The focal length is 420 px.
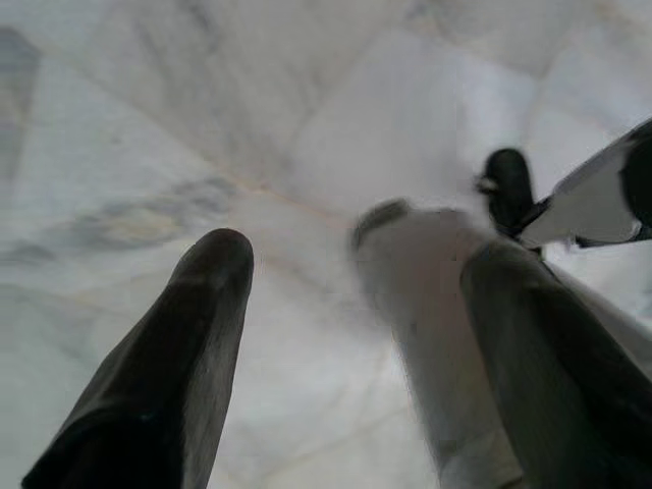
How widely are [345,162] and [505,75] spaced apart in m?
0.272

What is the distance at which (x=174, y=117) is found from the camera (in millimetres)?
618

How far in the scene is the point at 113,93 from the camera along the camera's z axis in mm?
612

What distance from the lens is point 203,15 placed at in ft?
1.952

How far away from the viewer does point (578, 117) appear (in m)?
0.633

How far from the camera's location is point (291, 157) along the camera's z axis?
0.630 meters

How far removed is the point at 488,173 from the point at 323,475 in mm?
602

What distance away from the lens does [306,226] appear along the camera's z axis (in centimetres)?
65.0

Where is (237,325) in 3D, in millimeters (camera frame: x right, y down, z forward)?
(-21, 19, 94)

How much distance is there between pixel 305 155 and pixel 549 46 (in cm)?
39.9

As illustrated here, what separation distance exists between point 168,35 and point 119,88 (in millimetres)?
107

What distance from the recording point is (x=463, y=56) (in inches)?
24.06

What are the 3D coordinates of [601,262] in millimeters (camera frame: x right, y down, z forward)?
(450, 35, 676)

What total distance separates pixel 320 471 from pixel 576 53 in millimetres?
812

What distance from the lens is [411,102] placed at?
2.033ft

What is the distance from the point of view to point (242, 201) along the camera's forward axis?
0.642 meters

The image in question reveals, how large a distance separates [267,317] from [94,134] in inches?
15.23

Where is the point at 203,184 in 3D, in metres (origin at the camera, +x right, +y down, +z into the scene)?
(-0.193, -0.087, 0.637)

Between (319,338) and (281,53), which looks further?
(319,338)
